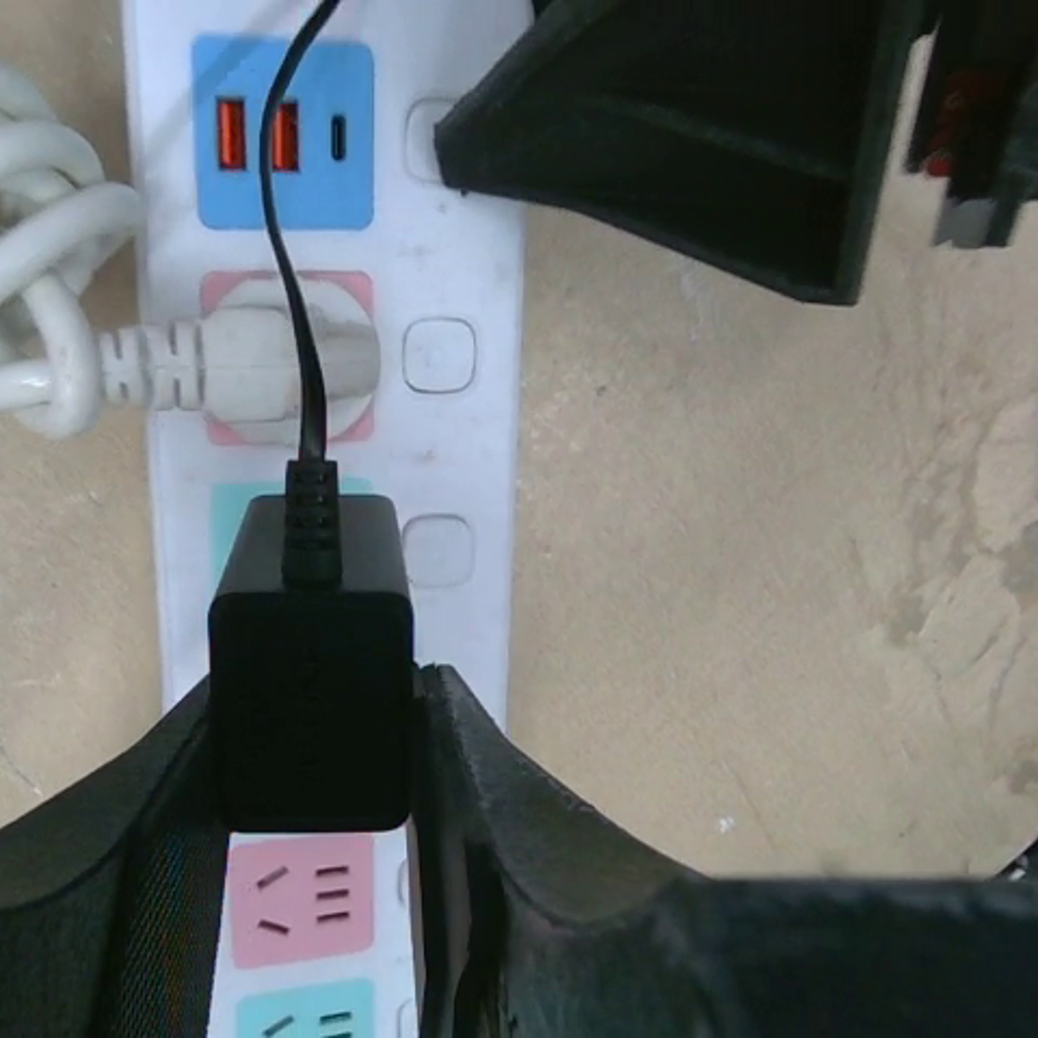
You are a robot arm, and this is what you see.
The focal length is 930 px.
(1) Would shoving the black adapter leftward bring it closer to the middle of the picture?
Solution: No.
(2) Which of the black adapter or the socket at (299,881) has the larger y coordinate if y increases downward in the image?
Solution: The socket.
(3) Under the convention that brightness falls off with distance from the lens in a depth image, which object shows up more dimly, the socket or the black adapter?
Solution: The socket.
(4) Would a student be correct in claiming the camera is closer to the black adapter than to the socket?
Solution: Yes.
(5) Panning which way, left or right, would carry the socket out of view before it ever reaches the centre?
Solution: Right.
